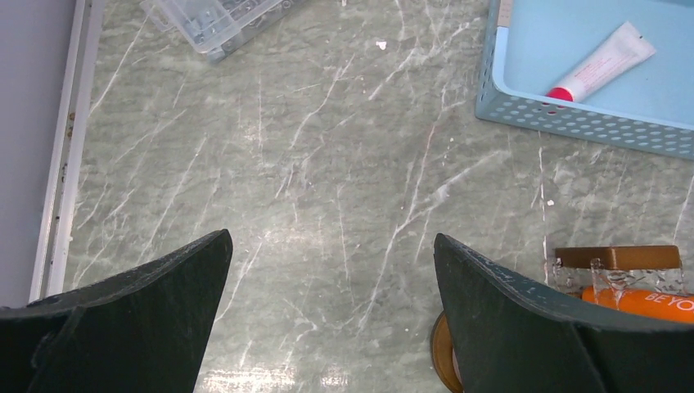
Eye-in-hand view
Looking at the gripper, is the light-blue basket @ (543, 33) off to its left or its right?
right
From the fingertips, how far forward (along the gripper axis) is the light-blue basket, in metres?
0.335 m
